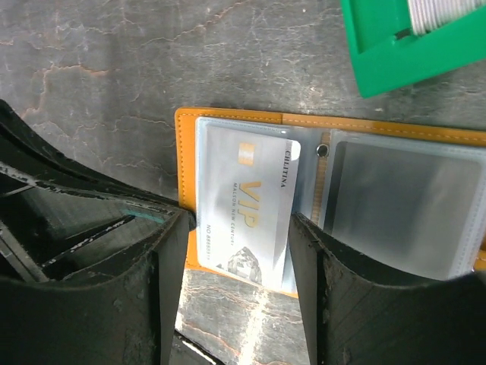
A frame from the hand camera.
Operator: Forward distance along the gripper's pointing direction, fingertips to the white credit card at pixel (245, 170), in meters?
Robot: About 0.020 meters
